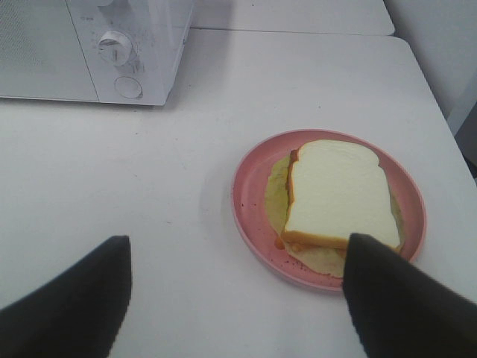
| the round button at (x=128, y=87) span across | 0.036m |
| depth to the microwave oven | 0.447m |
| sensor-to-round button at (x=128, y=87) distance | 0.505m |
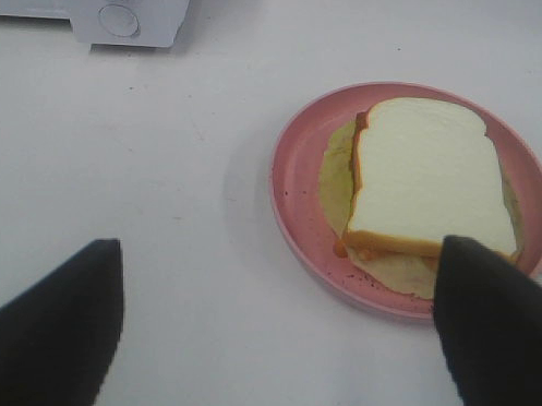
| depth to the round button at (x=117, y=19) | 0.503m |
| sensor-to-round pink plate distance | 0.443m |
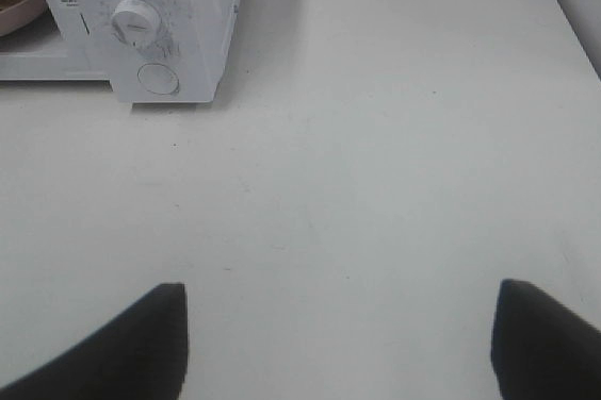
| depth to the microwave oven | 0.434m |
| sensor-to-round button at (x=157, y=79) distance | 0.498m |
